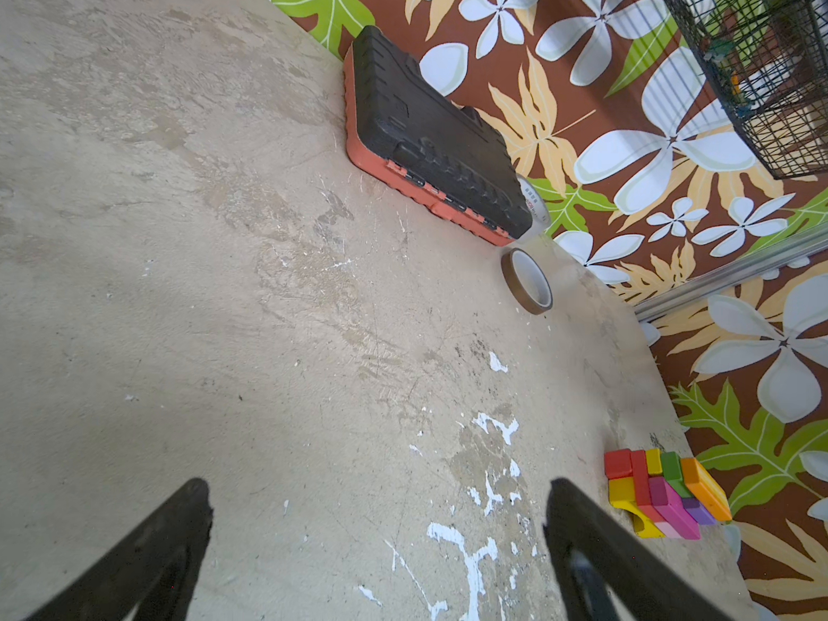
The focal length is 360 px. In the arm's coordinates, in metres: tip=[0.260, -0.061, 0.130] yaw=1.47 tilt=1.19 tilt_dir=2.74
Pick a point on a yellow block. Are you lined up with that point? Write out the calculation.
Yellow block: at (620, 486)
Going straight down, the gripper lands at: (224, 537)
Error right in the picture ≈ 0.422 m
Error up in the picture ≈ 0.058 m
Picture right, in the arm's axes = (cos(yaw), sin(yaw)) = (cos(1.47), sin(1.47)) = (0.101, 0.995)
Picture up, in the arm's axes = (-sin(yaw), cos(yaw)) = (-0.995, 0.101)
Move = error right × picture right + error up × picture up = 0.422 × (0.101, 0.995) + 0.058 × (-0.995, 0.101) = (-0.015, 0.426) m
New position = tip + move = (0.260, -0.061) + (-0.015, 0.426) = (0.245, 0.365) m
Length of the move = √((-0.015)² + 0.426²) = 0.426 m
Lined up (within 0.02 m)? 0.426 ≥ 0.02, so no
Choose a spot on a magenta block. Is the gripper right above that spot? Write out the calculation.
Magenta block: at (690, 502)
Going straight down, the gripper lands at: (224, 537)
Error right in the picture ≈ 0.435 m
Error up in the picture ≈ 0.037 m
Picture right, in the arm's axes = (cos(yaw), sin(yaw)) = (cos(1.47), sin(1.47)) = (0.101, 0.995)
Picture up, in the arm's axes = (-sin(yaw), cos(yaw)) = (-0.995, 0.101)
Move = error right × picture right + error up × picture up = 0.435 × (0.101, 0.995) + 0.037 × (-0.995, 0.101) = (0.007, 0.437) m
New position = tip + move = (0.260, -0.061) + (0.007, 0.437) = (0.267, 0.376) m
Length of the move = √(0.007² + 0.437²) = 0.437 m
Lined up (within 0.02 m)? 0.437 ≥ 0.02, so no
